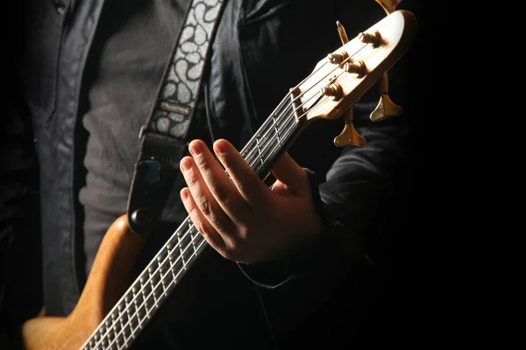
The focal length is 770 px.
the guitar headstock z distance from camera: 1.04 m
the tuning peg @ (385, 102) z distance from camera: 1.06 m
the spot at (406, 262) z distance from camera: 1.26 m
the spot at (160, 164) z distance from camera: 1.38 m
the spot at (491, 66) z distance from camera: 1.18 m
